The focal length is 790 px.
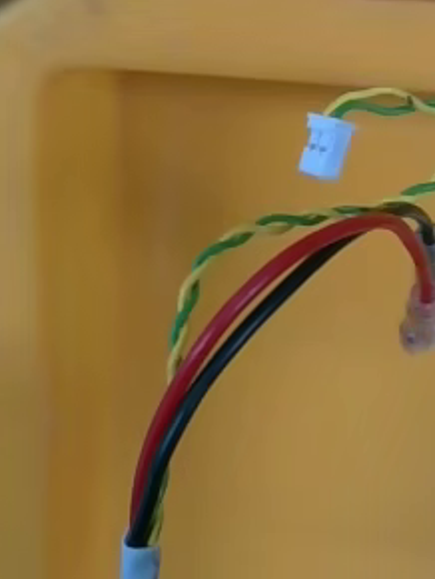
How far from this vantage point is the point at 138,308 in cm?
23.2

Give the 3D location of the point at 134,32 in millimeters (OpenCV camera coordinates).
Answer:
(-15, -45, 136)

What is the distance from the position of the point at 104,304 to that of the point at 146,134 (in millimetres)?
51

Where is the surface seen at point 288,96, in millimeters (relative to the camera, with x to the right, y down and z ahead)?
(18, -50, 203)

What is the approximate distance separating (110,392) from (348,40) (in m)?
0.142

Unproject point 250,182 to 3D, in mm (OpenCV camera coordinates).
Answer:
(9, -29, 214)

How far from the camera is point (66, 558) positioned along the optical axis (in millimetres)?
214

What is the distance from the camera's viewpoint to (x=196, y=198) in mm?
217

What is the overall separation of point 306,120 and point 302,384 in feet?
0.257

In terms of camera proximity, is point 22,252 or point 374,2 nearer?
point 374,2

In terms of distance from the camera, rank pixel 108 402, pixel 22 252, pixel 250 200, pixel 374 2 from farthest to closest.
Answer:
pixel 108 402, pixel 250 200, pixel 22 252, pixel 374 2

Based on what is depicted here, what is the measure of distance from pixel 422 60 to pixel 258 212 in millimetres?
87

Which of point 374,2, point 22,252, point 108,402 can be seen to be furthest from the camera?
point 108,402

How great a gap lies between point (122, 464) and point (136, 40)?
15.5 centimetres

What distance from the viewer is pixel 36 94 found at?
0.143 meters

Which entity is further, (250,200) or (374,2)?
(250,200)

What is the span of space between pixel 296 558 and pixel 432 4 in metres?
0.189

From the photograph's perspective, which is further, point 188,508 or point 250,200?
point 188,508

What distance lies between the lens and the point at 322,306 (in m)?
0.226

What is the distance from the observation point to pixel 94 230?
20.6cm

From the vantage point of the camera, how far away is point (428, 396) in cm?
23.5

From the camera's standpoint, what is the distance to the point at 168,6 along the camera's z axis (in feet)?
0.439

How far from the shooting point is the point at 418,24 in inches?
5.20
